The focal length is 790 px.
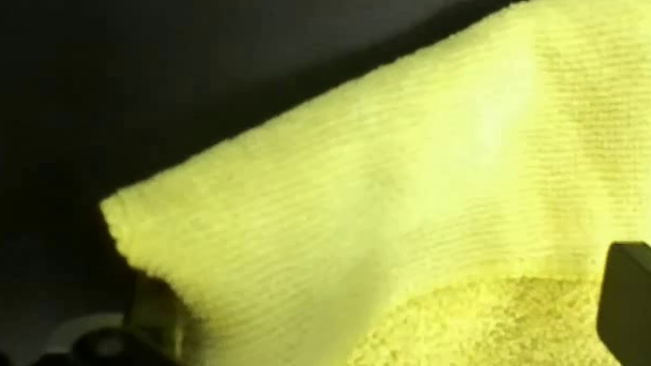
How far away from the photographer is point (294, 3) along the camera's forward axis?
0.16 meters

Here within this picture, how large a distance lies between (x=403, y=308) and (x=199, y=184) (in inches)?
2.46

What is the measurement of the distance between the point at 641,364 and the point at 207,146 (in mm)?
92

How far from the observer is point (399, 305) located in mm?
178

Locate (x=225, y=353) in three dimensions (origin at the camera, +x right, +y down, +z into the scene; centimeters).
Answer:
(-1.9, 3.2, 14.5)

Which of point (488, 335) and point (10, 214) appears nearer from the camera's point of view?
point (10, 214)

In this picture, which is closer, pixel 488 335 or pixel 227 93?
pixel 227 93

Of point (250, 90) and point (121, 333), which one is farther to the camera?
point (250, 90)

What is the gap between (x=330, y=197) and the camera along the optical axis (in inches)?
6.01

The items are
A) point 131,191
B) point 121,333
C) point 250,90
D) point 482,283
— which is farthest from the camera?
point 482,283

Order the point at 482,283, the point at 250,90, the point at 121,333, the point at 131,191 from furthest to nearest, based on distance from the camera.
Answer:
the point at 482,283, the point at 250,90, the point at 131,191, the point at 121,333

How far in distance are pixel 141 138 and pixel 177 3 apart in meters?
0.03

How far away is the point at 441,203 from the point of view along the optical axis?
16.9cm

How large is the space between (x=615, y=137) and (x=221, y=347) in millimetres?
98

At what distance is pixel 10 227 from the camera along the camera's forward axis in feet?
0.48

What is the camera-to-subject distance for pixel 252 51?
6.29 inches

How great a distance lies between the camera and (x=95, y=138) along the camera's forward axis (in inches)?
5.92

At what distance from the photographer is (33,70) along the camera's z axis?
0.14 metres

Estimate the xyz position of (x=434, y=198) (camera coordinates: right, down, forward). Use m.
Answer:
(0.022, 0.003, 0.168)

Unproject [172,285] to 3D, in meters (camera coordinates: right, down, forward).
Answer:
(-0.027, 0.018, 0.137)

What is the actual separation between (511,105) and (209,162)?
0.07 m

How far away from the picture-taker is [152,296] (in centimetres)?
13.1

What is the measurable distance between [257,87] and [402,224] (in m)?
0.04
